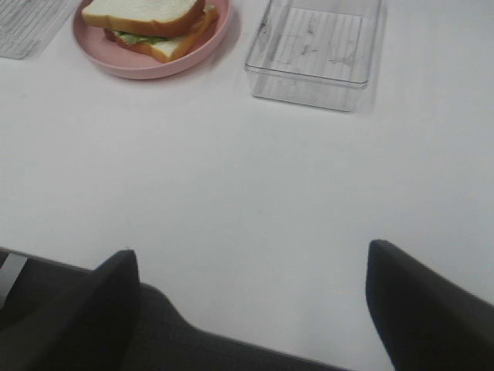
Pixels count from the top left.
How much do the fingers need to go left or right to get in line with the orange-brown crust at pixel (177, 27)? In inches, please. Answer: left: 3.0
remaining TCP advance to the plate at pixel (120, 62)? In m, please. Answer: 0.406
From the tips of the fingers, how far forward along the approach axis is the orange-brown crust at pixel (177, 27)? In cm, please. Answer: 40.0
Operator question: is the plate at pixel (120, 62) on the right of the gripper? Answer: Nope.
